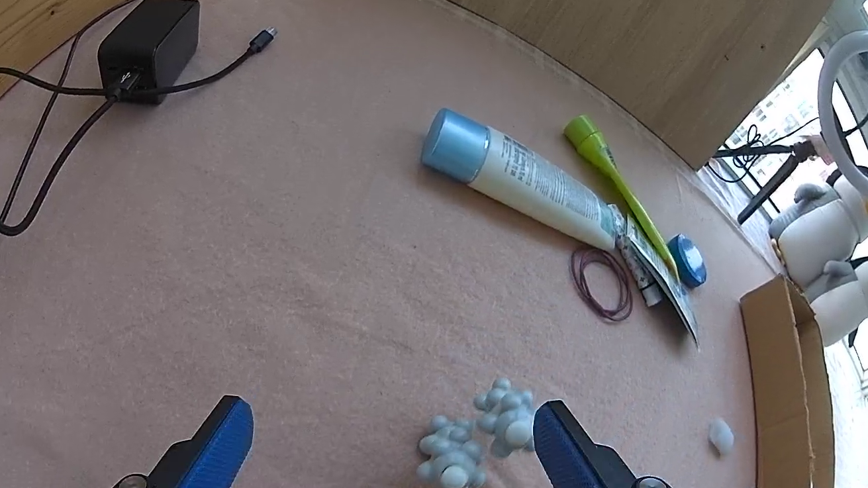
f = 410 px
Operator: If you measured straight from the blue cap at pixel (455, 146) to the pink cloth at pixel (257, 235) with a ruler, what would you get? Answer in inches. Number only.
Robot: 4.5
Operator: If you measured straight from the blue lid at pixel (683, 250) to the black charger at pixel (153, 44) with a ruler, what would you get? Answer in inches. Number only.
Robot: 15.9
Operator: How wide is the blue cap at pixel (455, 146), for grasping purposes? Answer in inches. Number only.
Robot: 1.3
